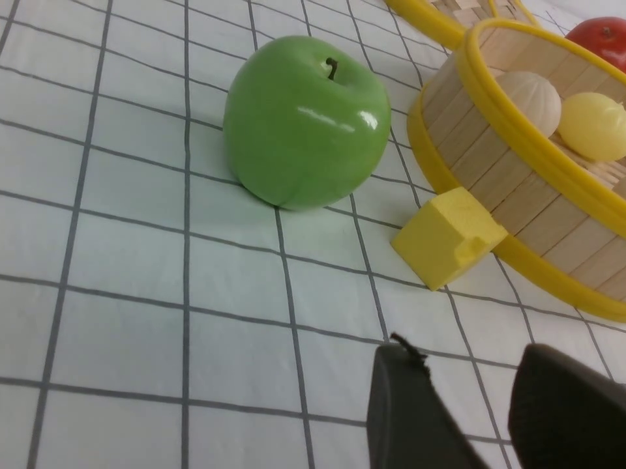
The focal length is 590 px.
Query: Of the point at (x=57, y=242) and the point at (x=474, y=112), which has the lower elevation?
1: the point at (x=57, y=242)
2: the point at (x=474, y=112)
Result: 1
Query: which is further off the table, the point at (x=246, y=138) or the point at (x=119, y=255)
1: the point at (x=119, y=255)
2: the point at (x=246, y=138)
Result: 2
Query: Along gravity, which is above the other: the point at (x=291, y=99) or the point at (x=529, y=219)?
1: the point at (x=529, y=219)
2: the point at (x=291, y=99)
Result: 2
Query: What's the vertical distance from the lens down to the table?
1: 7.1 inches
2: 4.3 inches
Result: 1
